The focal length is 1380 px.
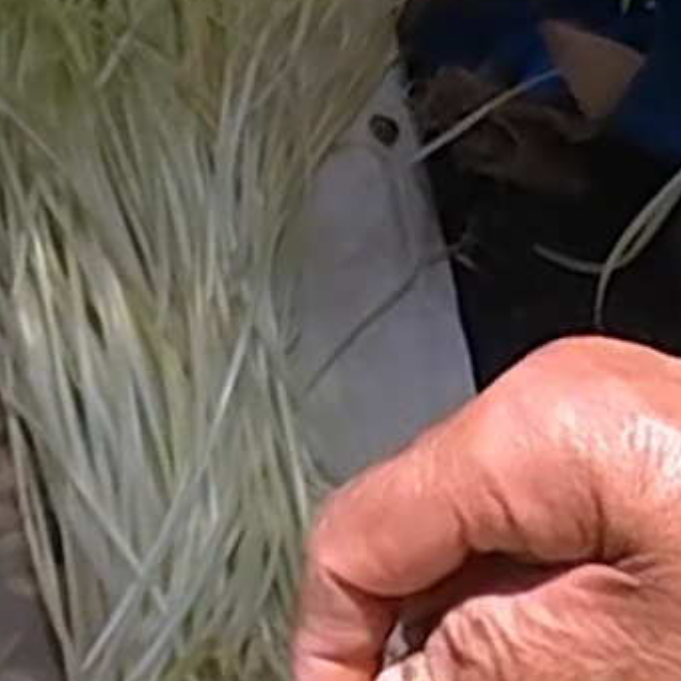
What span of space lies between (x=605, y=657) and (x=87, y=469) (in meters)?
0.454

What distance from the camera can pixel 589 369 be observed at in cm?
27.3

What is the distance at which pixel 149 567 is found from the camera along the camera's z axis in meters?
0.663

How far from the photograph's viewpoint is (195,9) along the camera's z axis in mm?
807

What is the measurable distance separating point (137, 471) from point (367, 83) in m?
0.250

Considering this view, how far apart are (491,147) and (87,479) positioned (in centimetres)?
25.7

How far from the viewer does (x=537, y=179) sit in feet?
2.285

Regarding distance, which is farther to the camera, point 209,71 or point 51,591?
point 209,71

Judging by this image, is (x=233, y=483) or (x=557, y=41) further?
(x=233, y=483)

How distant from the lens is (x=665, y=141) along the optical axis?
606 mm

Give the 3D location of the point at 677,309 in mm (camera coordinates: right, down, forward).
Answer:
(155, -14, 630)

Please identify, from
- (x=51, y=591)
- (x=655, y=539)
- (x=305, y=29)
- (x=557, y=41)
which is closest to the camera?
(x=655, y=539)

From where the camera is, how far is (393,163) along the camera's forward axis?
2.489 feet

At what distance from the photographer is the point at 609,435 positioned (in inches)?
10.23

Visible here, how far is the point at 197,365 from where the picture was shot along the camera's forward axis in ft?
2.376

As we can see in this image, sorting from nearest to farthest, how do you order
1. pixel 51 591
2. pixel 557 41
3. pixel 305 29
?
pixel 557 41, pixel 51 591, pixel 305 29

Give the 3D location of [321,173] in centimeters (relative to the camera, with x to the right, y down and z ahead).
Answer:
(-1.1, -9.3, 76.8)

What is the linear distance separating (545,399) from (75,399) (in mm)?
467

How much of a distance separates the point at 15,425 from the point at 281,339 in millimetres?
138

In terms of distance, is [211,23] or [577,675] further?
[211,23]

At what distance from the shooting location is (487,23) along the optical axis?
0.698 meters

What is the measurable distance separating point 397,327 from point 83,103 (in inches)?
8.29

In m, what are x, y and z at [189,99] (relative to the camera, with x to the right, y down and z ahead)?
(-0.085, -0.136, 0.775)
